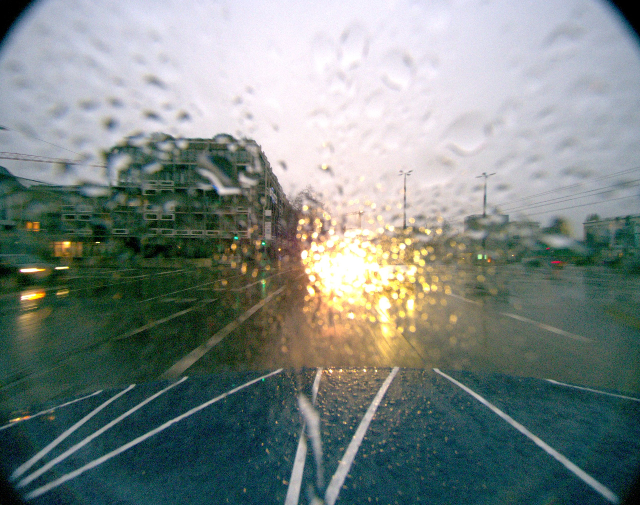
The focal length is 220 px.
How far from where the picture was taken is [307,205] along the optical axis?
50435 mm

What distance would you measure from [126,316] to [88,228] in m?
50.4

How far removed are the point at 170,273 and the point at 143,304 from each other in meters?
10.3

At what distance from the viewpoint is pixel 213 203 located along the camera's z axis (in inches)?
1555

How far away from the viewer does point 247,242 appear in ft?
125

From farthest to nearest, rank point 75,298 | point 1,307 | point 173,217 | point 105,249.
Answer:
point 105,249 → point 173,217 → point 75,298 → point 1,307

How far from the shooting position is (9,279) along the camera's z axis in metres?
10.8

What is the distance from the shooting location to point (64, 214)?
6.87m

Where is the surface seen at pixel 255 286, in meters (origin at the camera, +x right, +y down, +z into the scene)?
(-3.32, 1.57, 11.37)

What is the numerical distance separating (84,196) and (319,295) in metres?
53.6

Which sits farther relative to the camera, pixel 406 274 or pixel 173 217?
pixel 173 217

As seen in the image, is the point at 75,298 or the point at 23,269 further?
the point at 23,269

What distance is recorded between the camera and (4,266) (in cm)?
1078

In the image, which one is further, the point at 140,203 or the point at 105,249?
the point at 105,249

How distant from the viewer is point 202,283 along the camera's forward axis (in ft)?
39.9

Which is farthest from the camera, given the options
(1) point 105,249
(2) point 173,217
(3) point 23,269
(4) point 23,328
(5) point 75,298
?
(1) point 105,249

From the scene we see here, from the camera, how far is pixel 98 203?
132 feet

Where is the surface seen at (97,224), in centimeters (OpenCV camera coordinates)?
(-4469, -613, 4491)

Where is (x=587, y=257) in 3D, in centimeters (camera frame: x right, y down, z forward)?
(6120, 51, 5173)

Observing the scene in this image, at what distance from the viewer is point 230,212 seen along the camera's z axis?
38.2m

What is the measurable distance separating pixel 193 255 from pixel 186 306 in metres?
43.2

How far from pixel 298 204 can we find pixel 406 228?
21.8 m

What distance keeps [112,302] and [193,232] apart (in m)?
33.9
